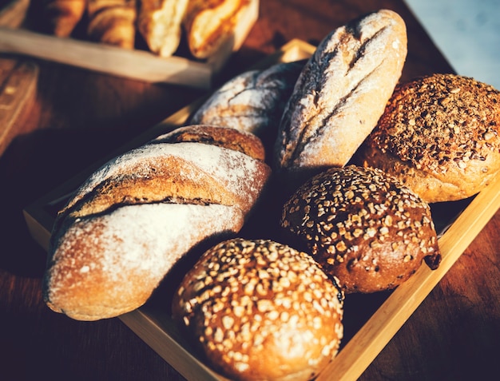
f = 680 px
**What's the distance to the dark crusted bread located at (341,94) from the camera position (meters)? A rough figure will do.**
0.52 meters.

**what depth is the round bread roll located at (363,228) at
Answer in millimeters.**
449 millimeters.

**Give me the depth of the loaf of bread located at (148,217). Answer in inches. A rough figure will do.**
17 inches.

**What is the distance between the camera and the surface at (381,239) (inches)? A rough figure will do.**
18 inches.

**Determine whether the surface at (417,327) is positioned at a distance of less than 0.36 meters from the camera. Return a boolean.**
False

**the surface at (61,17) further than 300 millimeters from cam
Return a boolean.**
True

